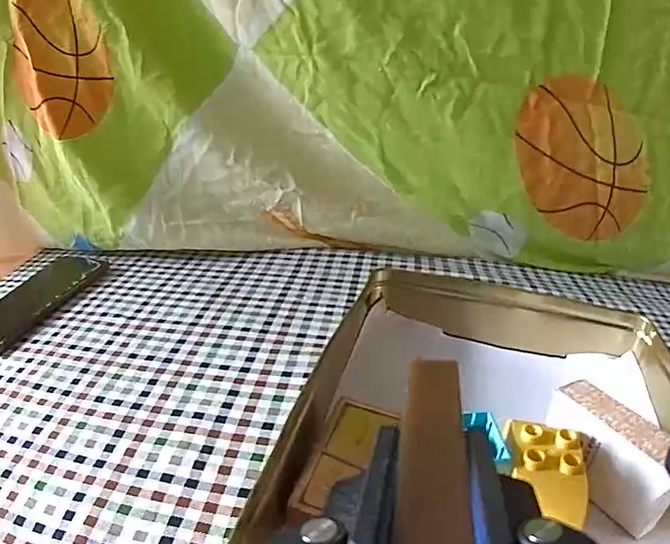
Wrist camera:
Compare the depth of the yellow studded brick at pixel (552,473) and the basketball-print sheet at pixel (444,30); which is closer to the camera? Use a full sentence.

Weighing the yellow studded brick at pixel (552,473) against the basketball-print sheet at pixel (444,30) for camera distance, the nearer is the yellow studded brick.

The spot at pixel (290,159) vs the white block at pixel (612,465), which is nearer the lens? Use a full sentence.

The nearer to the camera, of the spot at pixel (290,159) and the white block at pixel (612,465), is the white block at pixel (612,465).

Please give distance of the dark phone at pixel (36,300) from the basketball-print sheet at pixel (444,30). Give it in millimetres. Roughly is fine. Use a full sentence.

From the dark phone at pixel (36,300) to the basketball-print sheet at pixel (444,30) it is 416 millimeters.

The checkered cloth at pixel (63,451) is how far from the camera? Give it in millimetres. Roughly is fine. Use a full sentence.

Along the camera's viewing axis, the checkered cloth at pixel (63,451) is 212 millimeters out.

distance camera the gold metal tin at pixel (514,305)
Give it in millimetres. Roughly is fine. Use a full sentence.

The range from the camera to the gold metal tin at pixel (514,305) is 297 millimeters.

